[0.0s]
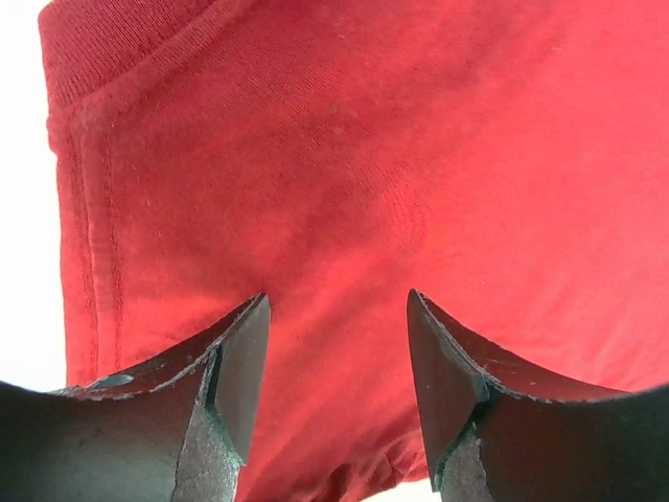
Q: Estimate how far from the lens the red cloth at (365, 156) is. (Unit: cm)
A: Roughly 14.1 cm
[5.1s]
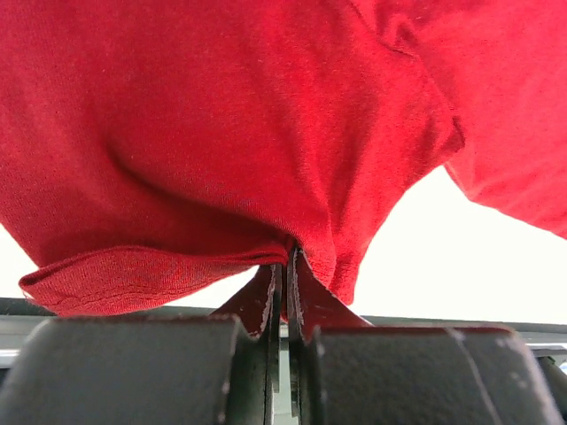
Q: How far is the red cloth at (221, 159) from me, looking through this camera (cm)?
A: Roughly 12.8 cm
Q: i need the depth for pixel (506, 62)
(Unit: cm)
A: Roughly 15.4 cm
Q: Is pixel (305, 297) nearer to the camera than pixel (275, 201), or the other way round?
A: Pixel (305, 297)
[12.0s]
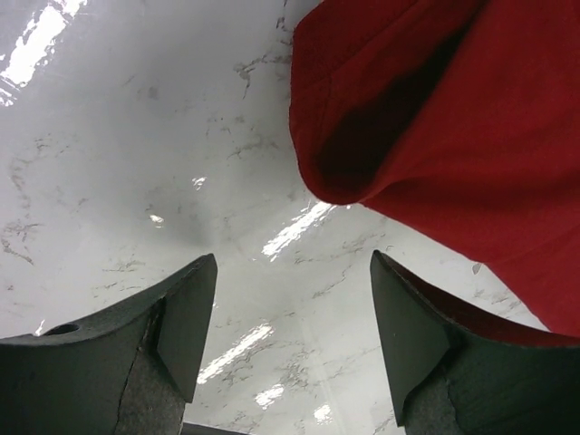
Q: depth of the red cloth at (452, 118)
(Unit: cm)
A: Roughly 13.1 cm
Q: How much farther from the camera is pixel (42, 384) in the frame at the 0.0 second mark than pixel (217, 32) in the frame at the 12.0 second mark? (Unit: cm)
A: 3.7 cm
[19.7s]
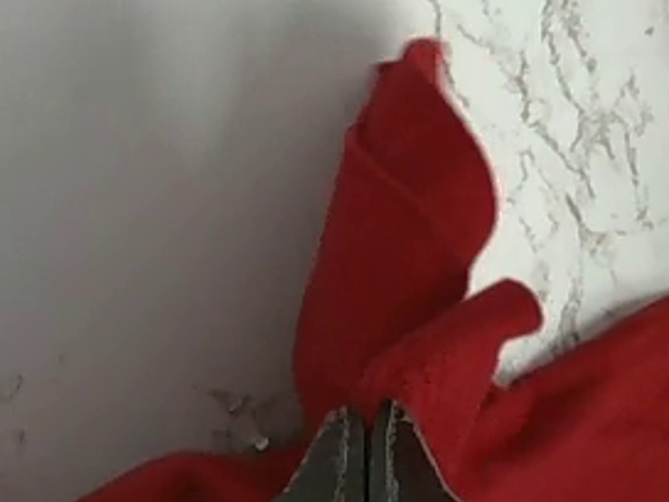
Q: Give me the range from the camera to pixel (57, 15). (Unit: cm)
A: Roughly 19.2 cm
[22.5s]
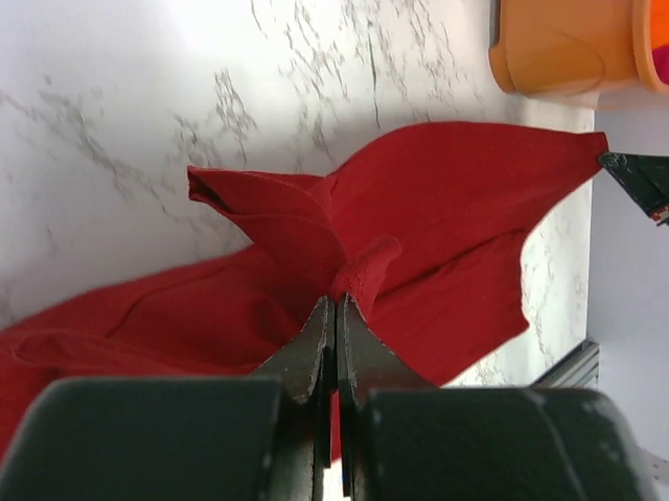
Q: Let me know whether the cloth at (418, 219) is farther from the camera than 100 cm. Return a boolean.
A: False
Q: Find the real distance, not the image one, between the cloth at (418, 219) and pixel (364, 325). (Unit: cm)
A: Roughly 33.2 cm
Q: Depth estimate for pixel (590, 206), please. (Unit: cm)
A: Roughly 75.4 cm
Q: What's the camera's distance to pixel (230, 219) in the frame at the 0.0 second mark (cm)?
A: Roughly 13.6 cm
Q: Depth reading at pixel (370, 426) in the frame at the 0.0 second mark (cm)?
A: Roughly 25.0 cm
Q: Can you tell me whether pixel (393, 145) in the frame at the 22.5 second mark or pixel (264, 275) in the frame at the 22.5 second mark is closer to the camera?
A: Pixel (264, 275) in the frame at the 22.5 second mark
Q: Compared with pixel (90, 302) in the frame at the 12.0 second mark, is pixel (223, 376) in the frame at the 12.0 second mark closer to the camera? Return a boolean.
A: False
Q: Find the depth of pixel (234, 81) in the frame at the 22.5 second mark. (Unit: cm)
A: Roughly 31.0 cm
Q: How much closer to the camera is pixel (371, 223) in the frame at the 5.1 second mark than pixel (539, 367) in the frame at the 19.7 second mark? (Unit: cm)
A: 12.4 cm
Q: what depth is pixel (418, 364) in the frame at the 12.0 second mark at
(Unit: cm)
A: Roughly 9.1 cm
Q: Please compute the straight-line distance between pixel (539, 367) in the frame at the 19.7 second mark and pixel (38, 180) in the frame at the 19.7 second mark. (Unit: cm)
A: Roughly 16.3 cm
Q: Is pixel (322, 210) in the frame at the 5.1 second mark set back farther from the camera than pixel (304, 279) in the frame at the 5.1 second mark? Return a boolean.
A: True
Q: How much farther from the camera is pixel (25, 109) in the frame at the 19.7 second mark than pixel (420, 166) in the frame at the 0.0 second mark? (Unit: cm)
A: 4.0 cm
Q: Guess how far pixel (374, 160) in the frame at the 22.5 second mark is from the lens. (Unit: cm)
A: Roughly 38.6 cm
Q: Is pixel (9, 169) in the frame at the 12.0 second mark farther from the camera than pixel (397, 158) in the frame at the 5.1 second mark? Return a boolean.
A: False
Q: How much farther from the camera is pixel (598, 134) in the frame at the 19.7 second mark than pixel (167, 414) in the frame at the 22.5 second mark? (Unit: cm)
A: 25.6 cm
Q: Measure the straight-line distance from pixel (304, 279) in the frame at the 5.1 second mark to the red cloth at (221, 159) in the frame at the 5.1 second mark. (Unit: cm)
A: Roughly 5.4 cm
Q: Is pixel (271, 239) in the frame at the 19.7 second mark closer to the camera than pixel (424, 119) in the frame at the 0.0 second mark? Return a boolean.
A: False
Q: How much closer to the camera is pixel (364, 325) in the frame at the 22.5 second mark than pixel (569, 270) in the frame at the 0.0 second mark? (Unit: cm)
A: 12.3 cm
